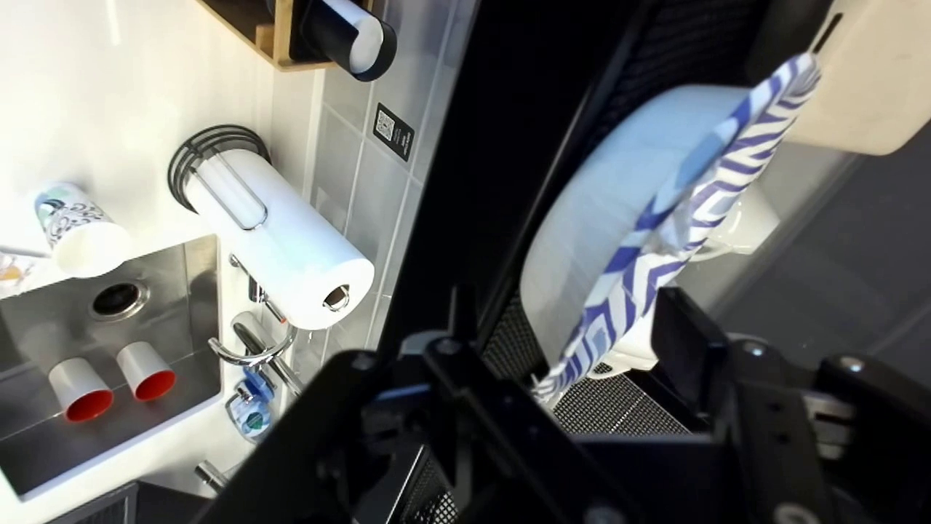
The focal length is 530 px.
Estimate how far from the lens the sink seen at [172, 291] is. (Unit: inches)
48.8 inches
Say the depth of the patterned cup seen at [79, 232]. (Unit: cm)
66.2 centimeters
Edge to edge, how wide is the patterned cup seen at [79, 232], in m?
0.083 meters
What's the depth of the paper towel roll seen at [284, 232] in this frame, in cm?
74.3 centimeters
